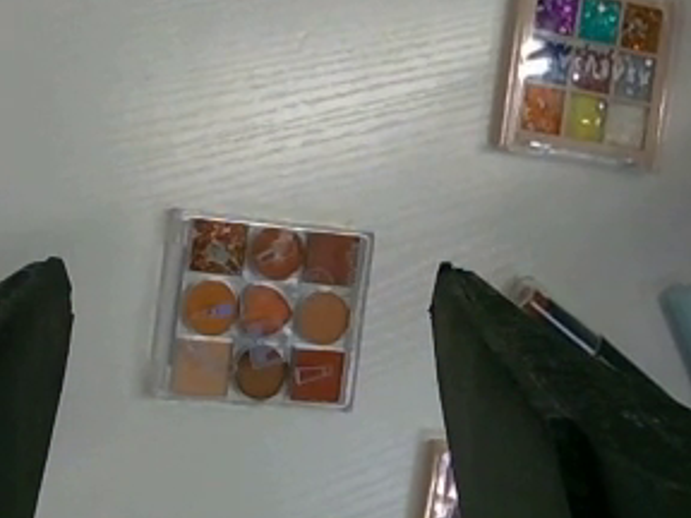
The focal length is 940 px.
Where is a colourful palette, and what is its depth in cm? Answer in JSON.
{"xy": [260, 327], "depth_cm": 33.0}
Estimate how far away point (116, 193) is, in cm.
31.7
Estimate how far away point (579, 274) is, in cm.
36.7
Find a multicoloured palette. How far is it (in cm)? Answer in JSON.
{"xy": [584, 94], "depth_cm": 36.4}
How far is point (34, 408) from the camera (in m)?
0.132
